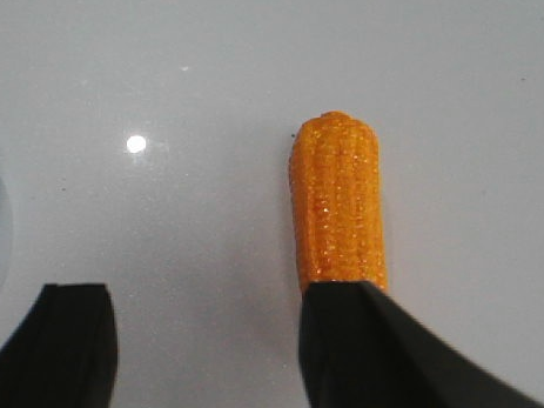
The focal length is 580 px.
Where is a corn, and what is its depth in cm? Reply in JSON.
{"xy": [334, 176], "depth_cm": 29.1}
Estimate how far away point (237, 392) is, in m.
0.287
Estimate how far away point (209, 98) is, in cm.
37.0
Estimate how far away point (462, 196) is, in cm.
32.5
